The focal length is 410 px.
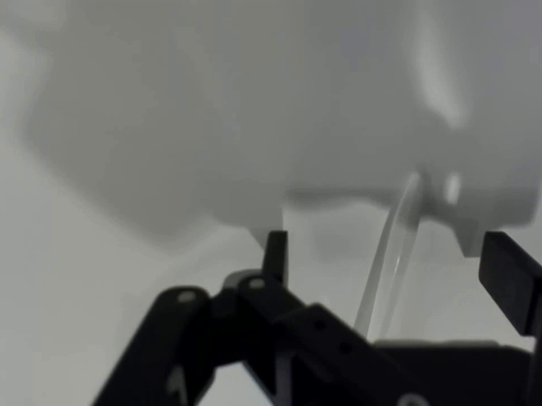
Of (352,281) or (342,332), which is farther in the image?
(352,281)

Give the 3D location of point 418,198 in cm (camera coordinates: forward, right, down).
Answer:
(16.1, 5.9, -0.2)

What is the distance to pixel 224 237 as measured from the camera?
0.586 ft

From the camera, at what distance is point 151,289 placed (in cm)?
19.5

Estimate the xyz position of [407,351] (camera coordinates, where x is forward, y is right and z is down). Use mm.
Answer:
(92, 31, 34)

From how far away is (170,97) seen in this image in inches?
6.12

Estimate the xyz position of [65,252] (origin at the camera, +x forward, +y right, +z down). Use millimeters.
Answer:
(190, -89, 22)

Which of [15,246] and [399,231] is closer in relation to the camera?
[399,231]

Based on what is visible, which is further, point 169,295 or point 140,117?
point 140,117

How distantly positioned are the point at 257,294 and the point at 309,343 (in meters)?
0.031

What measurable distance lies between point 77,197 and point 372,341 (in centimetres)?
14.6

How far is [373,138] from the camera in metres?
0.153

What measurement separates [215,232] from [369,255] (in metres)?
0.066

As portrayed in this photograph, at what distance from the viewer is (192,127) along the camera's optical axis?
0.159m

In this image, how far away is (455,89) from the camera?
142 millimetres

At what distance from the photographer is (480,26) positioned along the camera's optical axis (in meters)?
0.133

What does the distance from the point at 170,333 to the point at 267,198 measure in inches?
3.15

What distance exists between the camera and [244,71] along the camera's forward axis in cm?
14.8

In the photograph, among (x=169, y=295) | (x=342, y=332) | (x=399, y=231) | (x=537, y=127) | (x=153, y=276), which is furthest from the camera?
(x=153, y=276)

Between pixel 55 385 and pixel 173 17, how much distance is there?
198 millimetres

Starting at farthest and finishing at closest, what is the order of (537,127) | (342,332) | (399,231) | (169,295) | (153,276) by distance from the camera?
1. (153,276)
2. (399,231)
3. (537,127)
4. (169,295)
5. (342,332)

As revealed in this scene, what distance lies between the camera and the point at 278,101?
0.497 ft

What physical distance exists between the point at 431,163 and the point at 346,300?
73 millimetres
